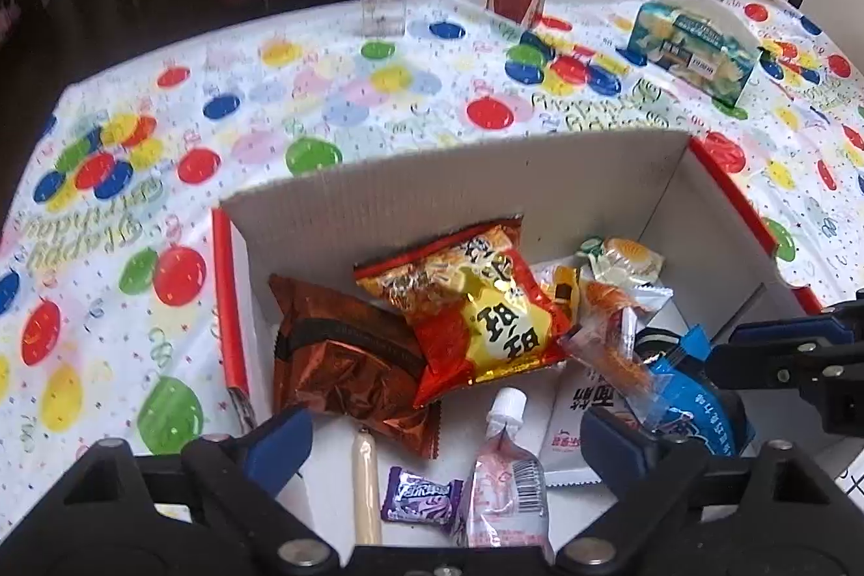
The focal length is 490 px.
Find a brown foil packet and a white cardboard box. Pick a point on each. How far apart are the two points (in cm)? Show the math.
Brown foil packet: pixel (345, 356), depth ~ 22.7 cm
White cardboard box: pixel (638, 183), depth ~ 29.6 cm
Difference across the image ~ 20.2 cm
Depth difference = 29.6 - 22.7 = 6.9 cm
Total distance = sqrt(difference across the image**2 + depth difference**2) = sqrt(20.2**2 + 6.9**2) = 21.3 cm
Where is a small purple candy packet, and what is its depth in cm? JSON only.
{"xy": [413, 498], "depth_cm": 23.3}
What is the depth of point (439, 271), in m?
0.25
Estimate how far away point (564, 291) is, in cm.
27.3
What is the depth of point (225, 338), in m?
0.17
